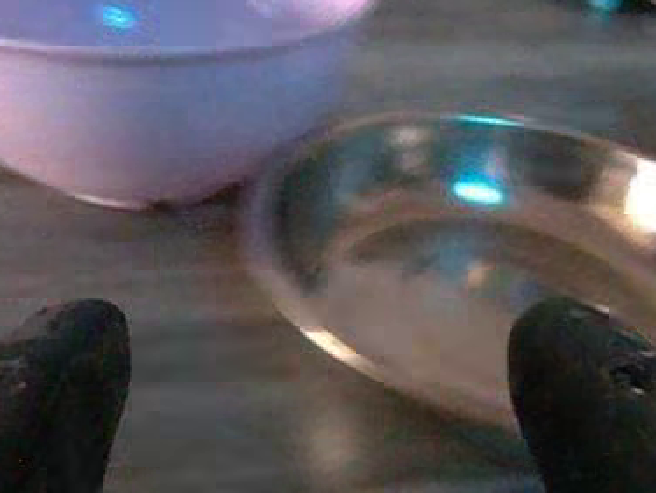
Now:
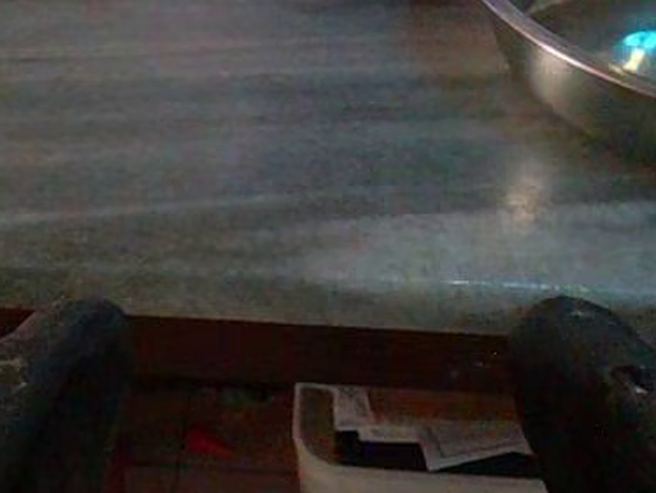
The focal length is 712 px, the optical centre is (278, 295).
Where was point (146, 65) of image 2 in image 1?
out of view
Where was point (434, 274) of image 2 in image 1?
out of view
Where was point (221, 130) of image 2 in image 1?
out of view
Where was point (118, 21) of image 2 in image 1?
out of view
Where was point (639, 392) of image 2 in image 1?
on the gripper
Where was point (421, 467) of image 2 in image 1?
out of view
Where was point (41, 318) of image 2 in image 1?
on the gripper
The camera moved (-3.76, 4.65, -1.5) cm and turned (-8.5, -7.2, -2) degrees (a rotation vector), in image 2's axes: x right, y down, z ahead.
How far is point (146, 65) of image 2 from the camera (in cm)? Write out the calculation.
Match in image 1: out of view, so can't triangulate
Depth by eye ≈ 23.4 cm
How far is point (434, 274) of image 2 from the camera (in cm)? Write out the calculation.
Match in image 1: out of view, so can't triangulate
Depth by eye ≈ 17.4 cm
